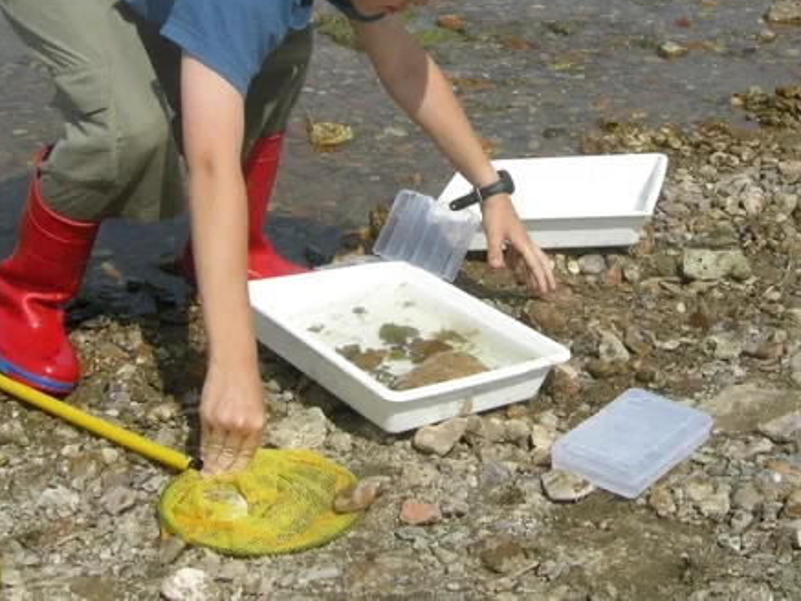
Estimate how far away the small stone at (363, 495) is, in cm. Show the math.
Edges: (335, 511), (388, 478)
Real span ≈ 10.9 cm
Span in pixels = √((388 - 335)² + (511 - 478)²) = 62 px
Focal length ≈ 1480 px
Distance = focal length · real span / span in pixels = 1480 · 10.9 / 62 = 260.2 cm
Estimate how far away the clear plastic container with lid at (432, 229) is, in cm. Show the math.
Edges: (384, 220), (469, 248)
Real span ≈ 21.9 cm
Span in pixels = √((469 - 384)² + (248 - 220)²) = 89 px
Distance = focal length · real span / span in pixels = 1480 · 21.9 / 89 = 364.2 cm
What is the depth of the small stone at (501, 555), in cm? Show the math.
Edges: (476, 555), (528, 555)
Real span ≈ 8.7 cm
Span in pixels = 528 - 476 = 52 px
Distance = focal length · real span / span in pixels = 1480 · 8.7 / 52 = 247.6 cm
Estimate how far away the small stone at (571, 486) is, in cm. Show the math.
Edges: (540, 480), (595, 489)
Real span ≈ 9.8 cm
Span in pixels = √((595 - 540)² + (489 - 480)²) = 56 px
Distance = focal length · real span / span in pixels = 1480 · 9.8 / 56 = 259.0 cm
